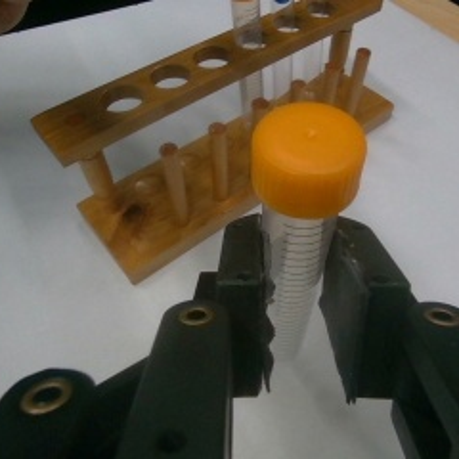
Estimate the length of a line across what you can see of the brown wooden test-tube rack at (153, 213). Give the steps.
Real size ≈ 22.1 cm
Edges: (80, 202), (346, 55)
Size in the image = √((346 - 80)² + (202 - 55)²) = 304 px
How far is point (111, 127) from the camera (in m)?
0.203
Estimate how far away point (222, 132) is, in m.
0.221
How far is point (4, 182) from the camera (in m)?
0.297
